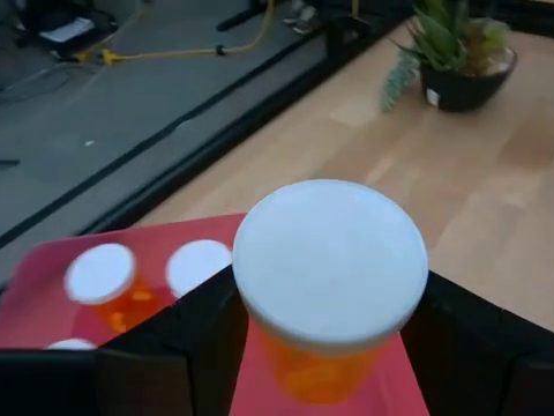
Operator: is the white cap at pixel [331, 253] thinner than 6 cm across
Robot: Yes
